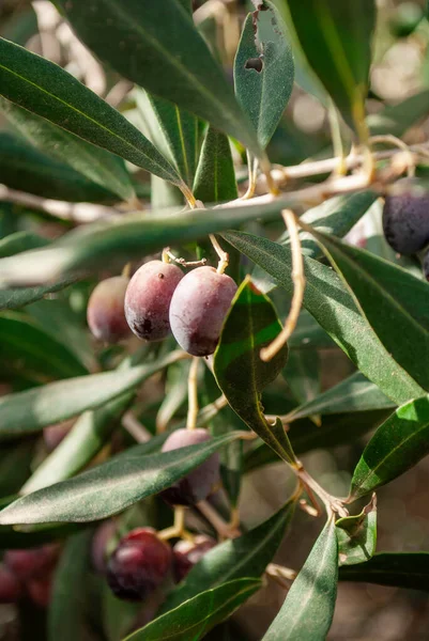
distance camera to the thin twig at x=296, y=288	20 centimeters
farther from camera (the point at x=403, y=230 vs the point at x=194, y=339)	The point at x=403, y=230
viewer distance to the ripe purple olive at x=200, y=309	22 centimeters
